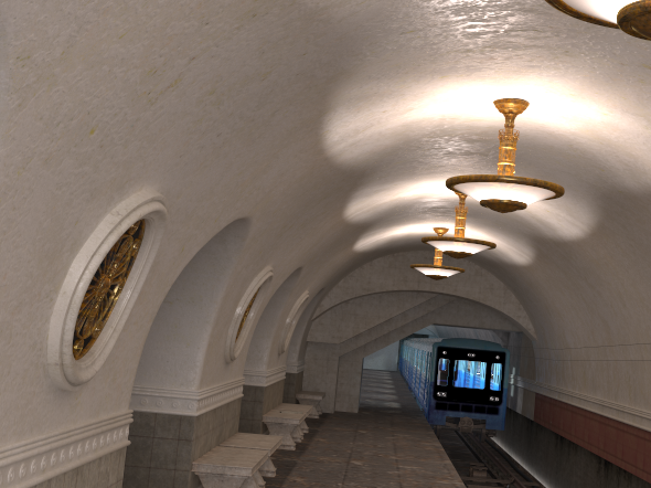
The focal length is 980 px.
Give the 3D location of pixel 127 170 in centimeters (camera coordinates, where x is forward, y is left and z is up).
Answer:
(514, 102, 38)

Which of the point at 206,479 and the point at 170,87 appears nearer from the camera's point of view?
the point at 170,87

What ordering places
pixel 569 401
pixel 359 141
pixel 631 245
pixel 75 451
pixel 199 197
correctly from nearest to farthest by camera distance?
pixel 75 451 < pixel 199 197 < pixel 359 141 < pixel 631 245 < pixel 569 401

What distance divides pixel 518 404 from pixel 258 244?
674 inches

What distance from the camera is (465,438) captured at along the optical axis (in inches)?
1224

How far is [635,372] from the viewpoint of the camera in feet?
45.7

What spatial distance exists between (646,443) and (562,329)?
5636 millimetres

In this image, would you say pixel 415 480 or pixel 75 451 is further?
pixel 415 480

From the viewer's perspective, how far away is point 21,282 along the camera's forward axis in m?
4.59

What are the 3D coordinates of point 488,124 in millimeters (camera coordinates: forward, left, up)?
(9147, -1538, 1132)

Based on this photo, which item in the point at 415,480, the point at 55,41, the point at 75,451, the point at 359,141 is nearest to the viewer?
the point at 55,41

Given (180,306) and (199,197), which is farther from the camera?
(180,306)

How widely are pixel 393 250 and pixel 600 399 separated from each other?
6753 mm

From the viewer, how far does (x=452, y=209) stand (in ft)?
49.9

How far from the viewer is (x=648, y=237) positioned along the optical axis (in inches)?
420

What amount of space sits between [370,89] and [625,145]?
2.73 metres

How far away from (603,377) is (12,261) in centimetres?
1324

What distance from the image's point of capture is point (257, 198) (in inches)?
330

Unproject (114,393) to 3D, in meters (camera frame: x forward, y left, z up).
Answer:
(6.80, 1.43, -1.02)

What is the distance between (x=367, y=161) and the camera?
10017 mm

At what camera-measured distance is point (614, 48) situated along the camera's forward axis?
254 inches

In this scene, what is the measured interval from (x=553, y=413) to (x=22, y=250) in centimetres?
1752

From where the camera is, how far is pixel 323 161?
8.94 metres
